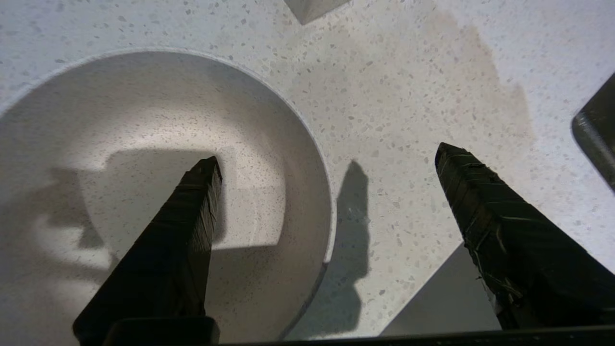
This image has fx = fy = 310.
Which one's nearer, point (402, 110) or point (180, 39)?

Point (180, 39)

How far off is the white bowl at (144, 159) from whoever took this picture?

6.3 in

hey which is further back, point (92, 183) or point (491, 72)

Point (491, 72)

